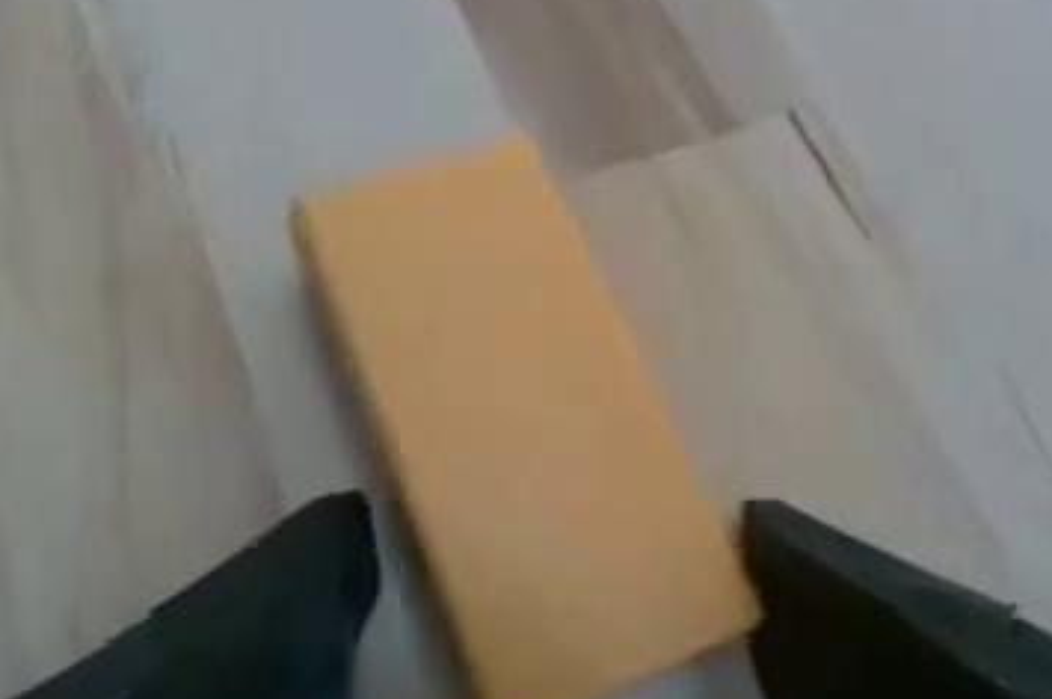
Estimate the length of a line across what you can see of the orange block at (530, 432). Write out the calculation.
Physical span: about 5.5 cm
Opposite edges: (419, 160), (632, 681)
Span in the image = sqrt((632 - 419)^2 + (681 - 160)^2) = 563 px
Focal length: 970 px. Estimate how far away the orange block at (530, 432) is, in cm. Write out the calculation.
Depth = focal length * physical span / span in the image = 970 * 5.5 / 563 = 9.5 cm
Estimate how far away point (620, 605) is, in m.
0.09
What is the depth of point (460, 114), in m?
0.12
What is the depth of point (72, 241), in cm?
11.4
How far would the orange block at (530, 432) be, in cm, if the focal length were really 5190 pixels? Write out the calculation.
Depth = focal length * physical span / span in the image = 5190 * 5.5 / 563 = 50.7 cm
